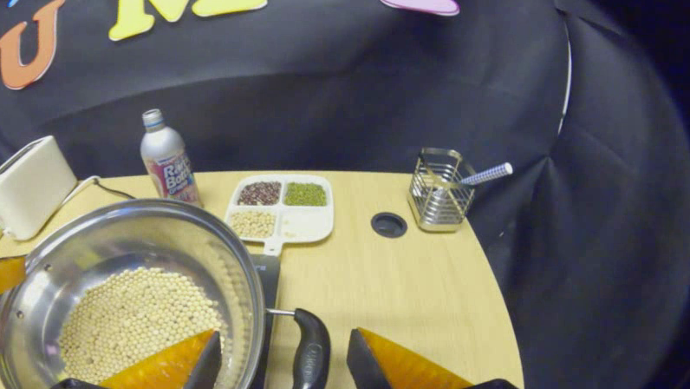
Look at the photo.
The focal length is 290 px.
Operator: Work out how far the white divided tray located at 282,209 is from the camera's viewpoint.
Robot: Roughly 39.0 centimeters.
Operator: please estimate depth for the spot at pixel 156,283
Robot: Roughly 21.0 centimeters.
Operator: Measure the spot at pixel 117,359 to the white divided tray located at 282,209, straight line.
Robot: Roughly 30.4 centimeters.
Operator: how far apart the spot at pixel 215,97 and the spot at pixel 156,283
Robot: Roughly 43.2 centimeters.
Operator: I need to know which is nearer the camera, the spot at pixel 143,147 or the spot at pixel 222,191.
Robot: The spot at pixel 143,147.
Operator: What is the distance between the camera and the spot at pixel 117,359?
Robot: Roughly 13.8 centimeters.
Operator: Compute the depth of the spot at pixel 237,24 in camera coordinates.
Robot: Roughly 40.7 centimeters.
